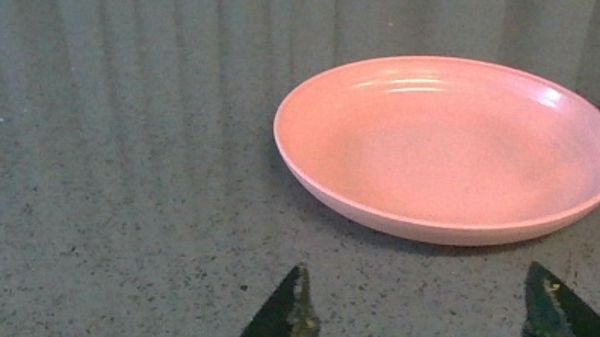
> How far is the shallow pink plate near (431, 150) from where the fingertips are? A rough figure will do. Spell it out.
Twenty-seven centimetres
